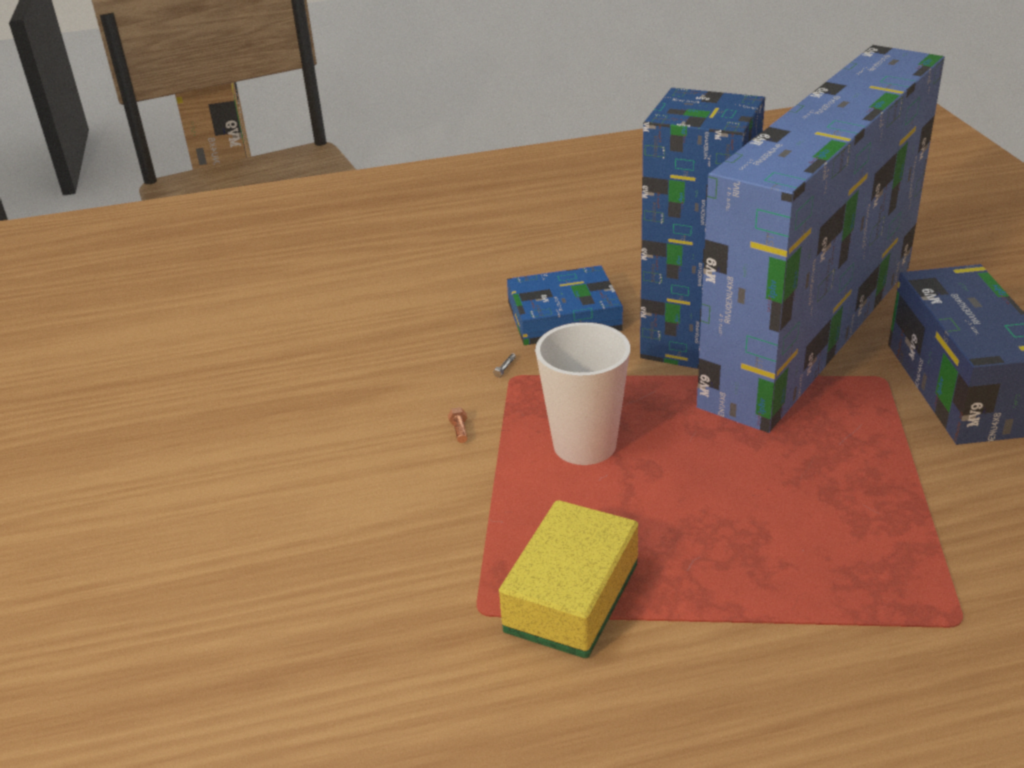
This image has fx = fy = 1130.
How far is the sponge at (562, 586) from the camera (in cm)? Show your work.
True span: about 9.2 cm
Edges: (534, 642), (601, 512)
Apparent span = sqrt((601 - 534)^2 + (642 - 512)^2) = 146 px
Distance = focal length * true span / apparent span = 1130 * 9.2 / 146 = 71.2 cm
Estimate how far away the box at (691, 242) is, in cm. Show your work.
True span: about 21.4 cm
Edges: (679, 365), (706, 91)
Apparent span = sqrt((706 - 679)^2 + (365 - 91)^2) = 275 px
Distance = focal length * true span / apparent span = 1130 * 21.4 / 275 = 87.9 cm
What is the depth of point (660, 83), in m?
3.966
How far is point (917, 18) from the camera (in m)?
4.371
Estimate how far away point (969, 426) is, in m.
0.801
